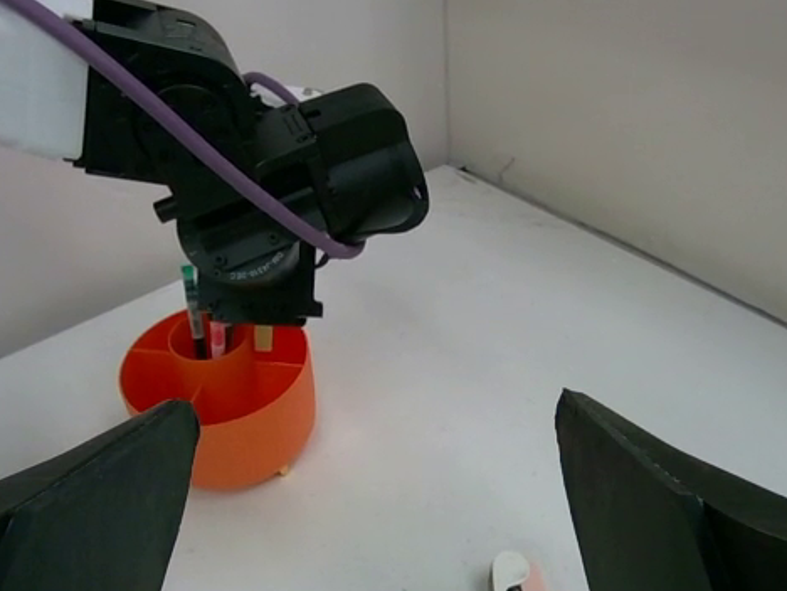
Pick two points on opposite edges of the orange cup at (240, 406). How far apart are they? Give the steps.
Actual size ≈ 14.8 cm
Edge pixels: (122, 390), (314, 416)
Size in the image = √((314 − 122)² + (416 − 390)²) = 194 px
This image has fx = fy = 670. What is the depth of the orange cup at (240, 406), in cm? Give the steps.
Distance = focal length × actual size / size in the image = 670 × 14.8 / 194 = 51.1 cm
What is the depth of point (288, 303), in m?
0.418
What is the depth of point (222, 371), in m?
0.488
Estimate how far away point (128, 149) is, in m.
0.271
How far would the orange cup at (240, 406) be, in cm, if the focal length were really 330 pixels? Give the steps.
Distance = focal length × actual size / size in the image = 330 × 14.8 / 194 = 25.2 cm
